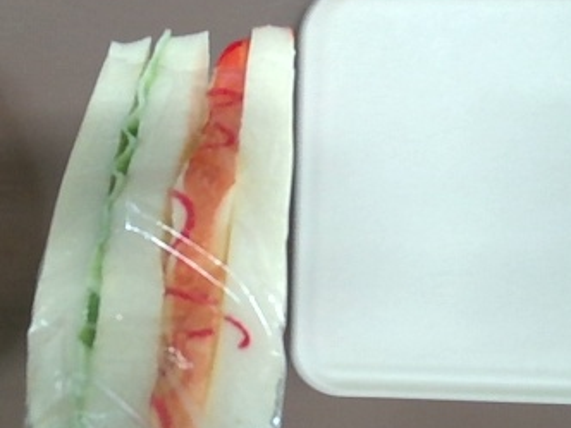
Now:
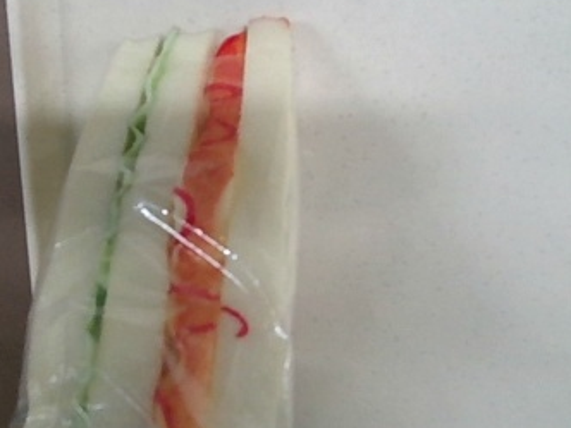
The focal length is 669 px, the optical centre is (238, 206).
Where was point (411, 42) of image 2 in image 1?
[483, 78]
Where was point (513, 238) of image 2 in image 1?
[527, 167]
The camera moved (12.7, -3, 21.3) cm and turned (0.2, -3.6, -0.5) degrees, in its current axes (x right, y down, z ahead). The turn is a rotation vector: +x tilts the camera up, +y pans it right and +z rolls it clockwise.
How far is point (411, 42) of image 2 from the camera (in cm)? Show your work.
In image 1: (483, 78)
Lens distortion: small
Corrected for the turn = (483, 78) rotated by (-0.2, 3.6, 0.5) degrees = (533, 80)
Disparity in x = 533 - 411 = 122 px
Pixels from centre = 533 - 238 = 295 px
Depth = (focal length * move right - pixels from centre * move ahead) / disparity = (669 * 12.7 - 295 * 21.3) / 122 = (8496.3 - 6283.5) / 122 = 2212.8 / 122 = 18.1 cm
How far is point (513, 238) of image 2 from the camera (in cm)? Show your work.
In image 1: (527, 167)
Lens distortion: small
Corrected for the turn = (527, 167) rotated by (-0.2, 3.6, 0.5) degrees = (579, 171)
Disparity in y = 171 - 238 = -67 px
Pixels from centre = 171 - 206 = -35 px
Depth = (focal length * move down - pixels from centre * move ahead) / disparity = (669 * (-3) - (-35) * 21.3) / (-67) = (-2007 - (-745.5)) / (-67) = -1261.5 / (-67) = 18.8 cm
